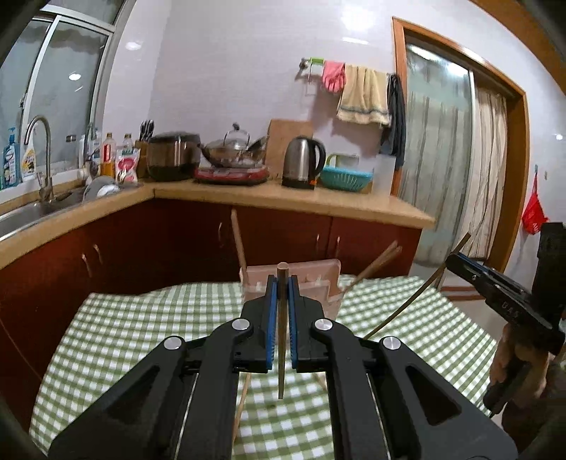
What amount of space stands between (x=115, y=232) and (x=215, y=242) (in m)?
0.394

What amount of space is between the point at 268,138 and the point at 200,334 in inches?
42.47

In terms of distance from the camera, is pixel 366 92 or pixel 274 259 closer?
pixel 274 259

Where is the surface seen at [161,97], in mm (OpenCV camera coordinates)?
(-867, -936, 1169)

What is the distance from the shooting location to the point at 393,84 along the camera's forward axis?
3.049ft

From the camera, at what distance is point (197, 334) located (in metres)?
0.367

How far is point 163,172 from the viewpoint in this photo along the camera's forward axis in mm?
867

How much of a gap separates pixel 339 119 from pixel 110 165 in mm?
1274

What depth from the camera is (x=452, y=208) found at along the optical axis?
137.6cm

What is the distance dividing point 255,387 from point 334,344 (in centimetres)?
30.4

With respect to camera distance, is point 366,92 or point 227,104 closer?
point 366,92

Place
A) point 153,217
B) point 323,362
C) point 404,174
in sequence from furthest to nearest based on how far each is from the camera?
point 404,174 > point 153,217 > point 323,362

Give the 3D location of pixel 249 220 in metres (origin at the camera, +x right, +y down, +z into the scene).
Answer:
(-0.118, -0.030, 0.773)

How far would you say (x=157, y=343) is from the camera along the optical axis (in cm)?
31.9

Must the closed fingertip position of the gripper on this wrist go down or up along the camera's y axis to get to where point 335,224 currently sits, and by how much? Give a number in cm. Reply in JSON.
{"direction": "up", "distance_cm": 5.2}

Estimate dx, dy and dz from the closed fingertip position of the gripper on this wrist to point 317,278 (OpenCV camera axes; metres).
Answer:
(0.065, 0.059, 0.275)

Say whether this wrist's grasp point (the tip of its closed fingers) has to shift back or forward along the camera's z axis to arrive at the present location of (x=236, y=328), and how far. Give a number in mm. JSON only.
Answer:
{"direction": "back", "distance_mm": 56}

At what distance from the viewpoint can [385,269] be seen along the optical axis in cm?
77.5

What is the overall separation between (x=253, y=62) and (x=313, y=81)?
391 millimetres

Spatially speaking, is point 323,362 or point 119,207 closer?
point 323,362

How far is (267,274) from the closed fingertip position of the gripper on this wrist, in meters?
0.241

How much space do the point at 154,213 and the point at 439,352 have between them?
1.065 meters

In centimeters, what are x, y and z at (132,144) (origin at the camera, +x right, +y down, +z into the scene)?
(-81.5, -45.8, 90.5)

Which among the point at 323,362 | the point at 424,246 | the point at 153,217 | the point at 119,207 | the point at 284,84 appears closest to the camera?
the point at 323,362

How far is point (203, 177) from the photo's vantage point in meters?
0.862

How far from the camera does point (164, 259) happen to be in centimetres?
88.6

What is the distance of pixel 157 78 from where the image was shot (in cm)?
112.2
